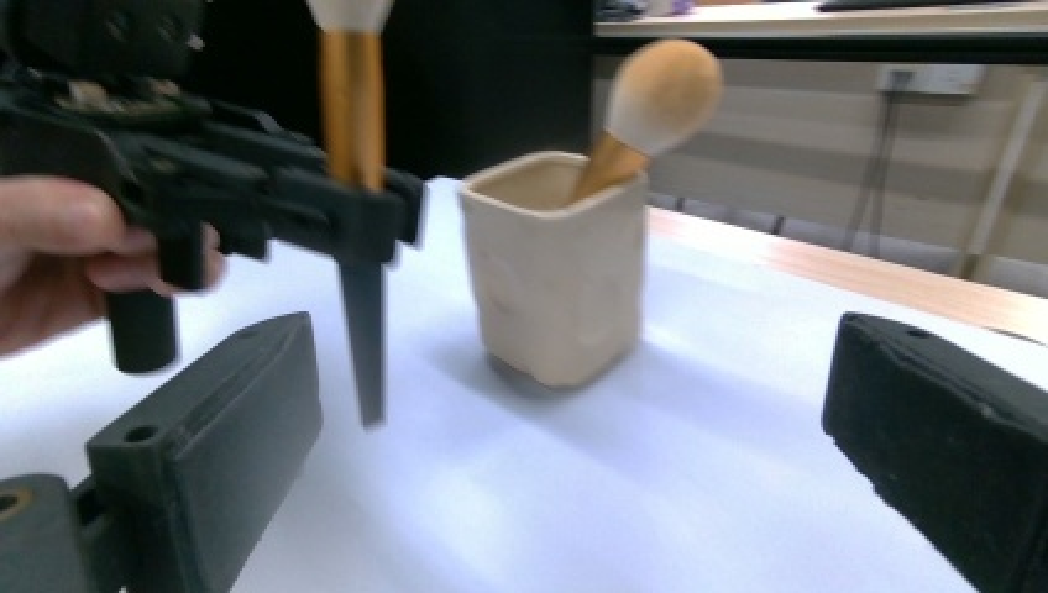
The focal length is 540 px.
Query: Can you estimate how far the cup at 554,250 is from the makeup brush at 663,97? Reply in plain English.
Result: About 8.4cm apart.
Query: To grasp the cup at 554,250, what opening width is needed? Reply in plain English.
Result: Approximately 9.2cm.
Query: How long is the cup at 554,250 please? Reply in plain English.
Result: It comes to about 13.8cm.
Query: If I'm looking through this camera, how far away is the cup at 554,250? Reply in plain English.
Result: Around 25.0cm.
